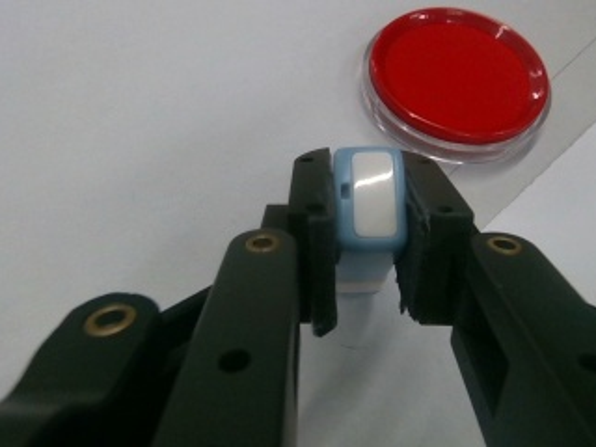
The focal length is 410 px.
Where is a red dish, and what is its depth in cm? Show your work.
Location: (459, 79)
Edges: (378, 36), (535, 114)
Apparent span = sqrt((535 - 378)^2 + (114 - 36)^2) = 175 px
Actual span ≈ 7.2 cm
Distance from the camera = focal length * actual span / apparent span = 410 * 7.2 / 175 = 16.9 cm
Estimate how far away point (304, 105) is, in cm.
17.2
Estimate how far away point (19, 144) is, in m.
0.154
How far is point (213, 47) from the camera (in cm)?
18.3
